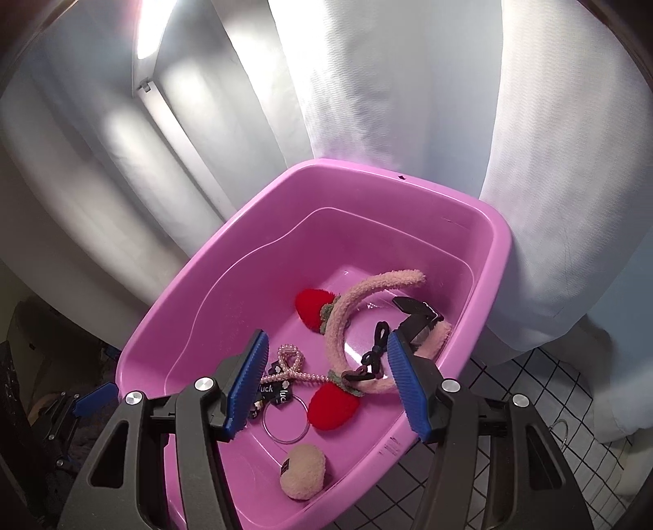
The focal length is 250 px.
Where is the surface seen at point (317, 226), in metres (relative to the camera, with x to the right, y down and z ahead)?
(-0.014, -0.068, 0.333)

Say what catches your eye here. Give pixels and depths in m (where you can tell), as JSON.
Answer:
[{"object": "metal ring", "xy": [281, 416]}, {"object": "pearl bracelet", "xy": [294, 367]}, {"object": "black grid", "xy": [509, 391]}, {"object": "beige plush puff", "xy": [304, 471], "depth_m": 0.206}, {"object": "fuzzy pink headband", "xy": [358, 294], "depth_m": 0.324}, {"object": "pink plastic tub", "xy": [228, 285], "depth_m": 0.281}]

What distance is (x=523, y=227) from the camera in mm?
134

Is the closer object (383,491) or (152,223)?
(383,491)

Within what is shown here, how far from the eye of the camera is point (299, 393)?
315mm

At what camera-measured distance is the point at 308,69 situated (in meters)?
0.164

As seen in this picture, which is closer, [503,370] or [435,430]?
[435,430]

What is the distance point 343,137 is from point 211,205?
327 mm

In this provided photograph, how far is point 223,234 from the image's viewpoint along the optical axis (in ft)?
0.825

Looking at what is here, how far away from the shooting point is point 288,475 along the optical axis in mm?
209

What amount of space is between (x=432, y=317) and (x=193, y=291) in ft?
0.866

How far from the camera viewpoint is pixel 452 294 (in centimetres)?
25.2

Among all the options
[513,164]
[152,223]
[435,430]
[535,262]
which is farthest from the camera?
[152,223]

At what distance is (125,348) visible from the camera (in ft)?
0.667

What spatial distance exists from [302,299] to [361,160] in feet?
0.676

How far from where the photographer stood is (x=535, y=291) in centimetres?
14.8

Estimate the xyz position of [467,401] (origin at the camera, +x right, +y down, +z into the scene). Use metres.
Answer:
(0.045, 0.039, 0.064)

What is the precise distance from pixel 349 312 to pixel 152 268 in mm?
393
